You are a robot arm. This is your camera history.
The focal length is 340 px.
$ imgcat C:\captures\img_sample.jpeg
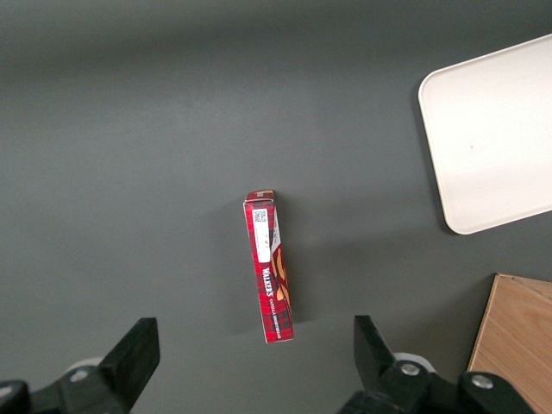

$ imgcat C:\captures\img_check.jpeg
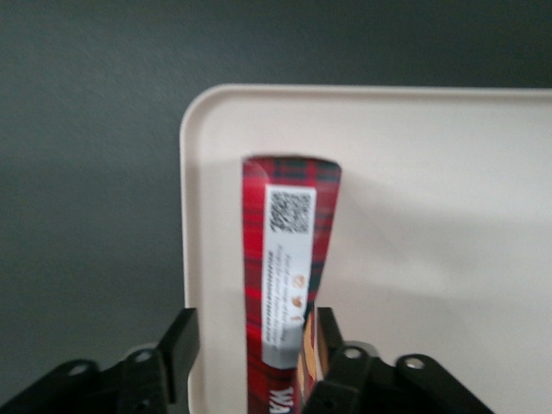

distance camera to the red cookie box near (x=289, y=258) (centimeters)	13.1
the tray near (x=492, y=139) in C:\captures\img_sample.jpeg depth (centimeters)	52.7
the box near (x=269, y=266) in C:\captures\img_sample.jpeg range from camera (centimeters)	46.2
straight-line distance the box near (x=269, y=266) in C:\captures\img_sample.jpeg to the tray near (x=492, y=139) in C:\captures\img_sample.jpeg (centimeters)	40.5
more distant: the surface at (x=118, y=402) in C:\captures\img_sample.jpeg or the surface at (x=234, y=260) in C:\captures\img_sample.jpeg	surface at (x=234, y=260) in C:\captures\img_sample.jpeg
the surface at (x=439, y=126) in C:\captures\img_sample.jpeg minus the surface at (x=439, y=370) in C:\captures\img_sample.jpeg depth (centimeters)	-8.0
